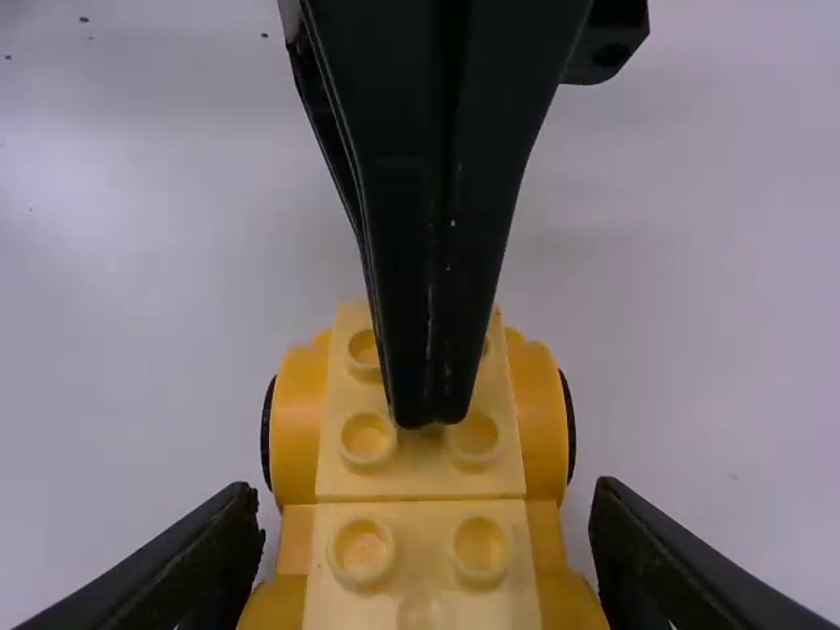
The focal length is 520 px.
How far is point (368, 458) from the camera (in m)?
0.072
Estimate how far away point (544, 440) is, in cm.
8.0
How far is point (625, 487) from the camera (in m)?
0.085
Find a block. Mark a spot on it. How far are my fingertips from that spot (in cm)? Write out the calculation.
Where the fingertips would meet: pixel (425, 509), depth ≈ 9.5 cm
Block: pixel (403, 565), depth ≈ 6.6 cm
Forward = object depth − fingertip depth = 6.6 − 9.5 = -2.9 cm
Right of the fingertips ≈ -0.3 cm
Down from the fingertips ≈ -0.4 cm
Straight-line distance = √(forward² + right² + down²) = √((-2.9)² + (-0.3)² + (-0.4)²) = 2.9 cm
